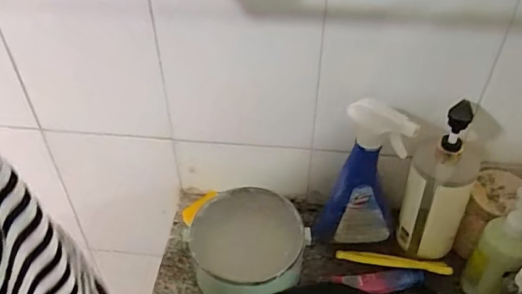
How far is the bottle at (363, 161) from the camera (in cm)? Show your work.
Edges: (381, 101), (335, 242)
Actual size ≈ 18.8 cm
Apparent size = √((381 − 335)² + (242 − 101)²) = 148 px
Focal length ≈ 480 px
Depth = focal length × actual size ÷ apparent size = 480 × 18.8 ÷ 148 = 61.0 cm
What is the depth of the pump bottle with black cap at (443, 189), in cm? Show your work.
Edges: (468, 100), (413, 256)
Actual size ≈ 21.4 cm
Apparent size = √((468 − 413)² + (256 − 100)²) = 165 px
Depth = focal length × actual size ÷ apparent size = 480 × 21.4 ÷ 165 = 62.3 cm
